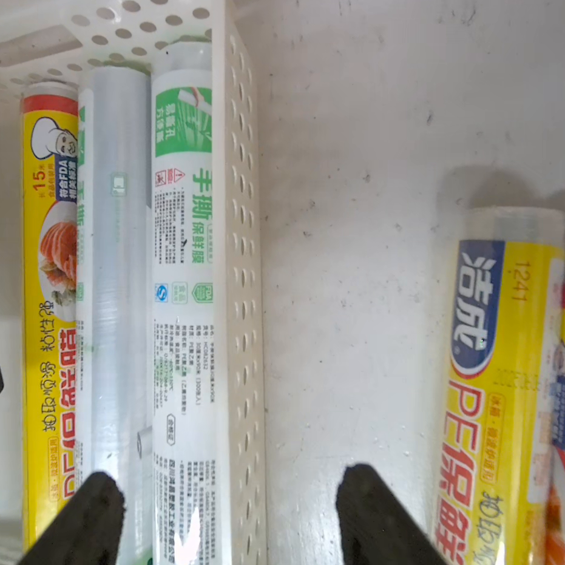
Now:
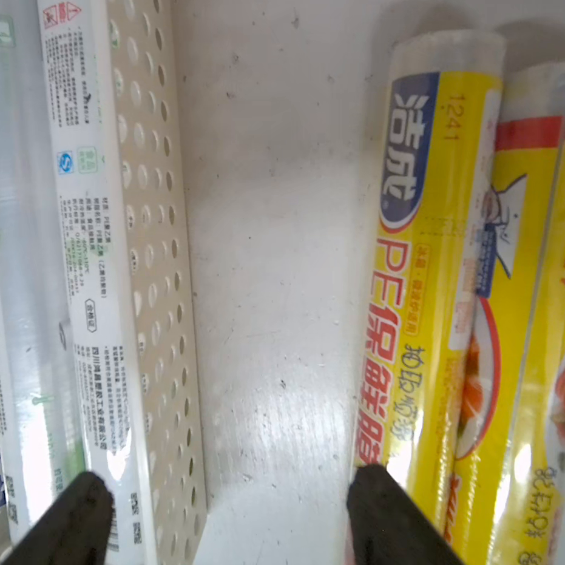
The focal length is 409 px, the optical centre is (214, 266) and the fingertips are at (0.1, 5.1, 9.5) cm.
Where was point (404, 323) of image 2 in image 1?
[480, 469]
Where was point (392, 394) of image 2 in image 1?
[470, 542]
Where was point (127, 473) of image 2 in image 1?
out of view
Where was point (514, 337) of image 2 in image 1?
out of view
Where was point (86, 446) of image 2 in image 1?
[156, 557]
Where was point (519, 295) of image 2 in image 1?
out of view
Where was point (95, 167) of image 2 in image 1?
[186, 299]
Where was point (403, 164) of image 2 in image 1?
[473, 316]
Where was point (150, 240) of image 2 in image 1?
[237, 367]
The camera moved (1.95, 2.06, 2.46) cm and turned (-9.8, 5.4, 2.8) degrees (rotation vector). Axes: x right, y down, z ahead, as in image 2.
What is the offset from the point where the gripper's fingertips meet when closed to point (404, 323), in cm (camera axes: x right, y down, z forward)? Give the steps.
Match in image 1: (480, 469)
Lens distortion: small, but non-square pixels can throw off triangulation
Depth by eye: about 15.8 cm
Right of the camera = (x - centre x) * depth / focal length = (404 - 214) * 15.8 / 409 = 7.3 cm
Down from the camera = (y - centre y) * depth / focal length = (323 - 266) * 15.8 / 409 = 2.2 cm
From the fingertips = (right, down, depth) - fingertips = (7.3, 2.2, 15.8) - (0.1, 5.1, 9.5) = (7.2, -2.9, 6.3) cm
Is that point where the fingertips would close? no
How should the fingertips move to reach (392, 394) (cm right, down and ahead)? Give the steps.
Match in image 1: (470, 542)
Lens distortion: small, but non-square pixels can throw off triangulation
Depth by eye: about 16.4 cm
Right of the camera: about 7.1 cm
Down from the camera: about 4.8 cm
From the fingertips = (right, down, depth) - fingertips = (7.1, 4.8, 16.4) - (0.1, 5.1, 9.5) = (7.0, -0.3, 6.9) cm
Is that point where the fingertips would close? no
